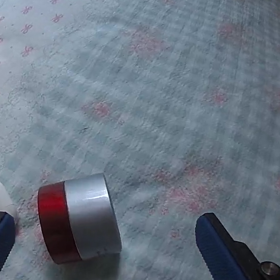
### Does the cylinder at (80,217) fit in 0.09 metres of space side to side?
yes

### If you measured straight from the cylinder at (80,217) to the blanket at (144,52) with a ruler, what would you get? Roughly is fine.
0.18 metres

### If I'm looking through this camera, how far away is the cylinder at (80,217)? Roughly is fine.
0.13 metres

